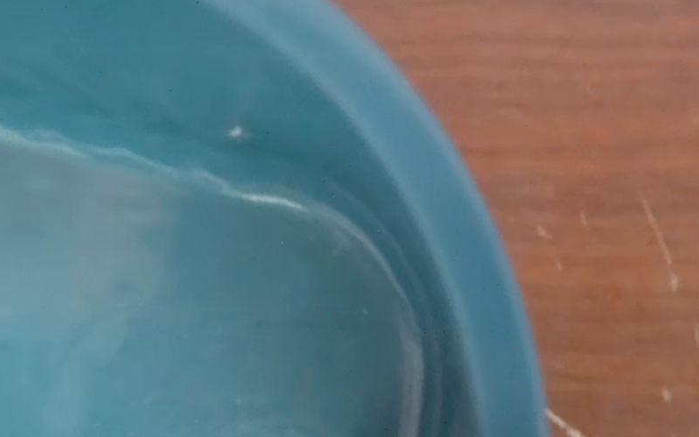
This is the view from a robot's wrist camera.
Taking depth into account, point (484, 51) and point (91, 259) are 89 millimetres apart.
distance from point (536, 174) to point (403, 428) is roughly 53 millimetres
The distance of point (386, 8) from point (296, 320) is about 62 millimetres.
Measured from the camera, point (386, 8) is 125 millimetres away.
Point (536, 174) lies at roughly 116 millimetres from the camera.
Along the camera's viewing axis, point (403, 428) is 110 millimetres out.
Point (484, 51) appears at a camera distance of 121 millimetres.
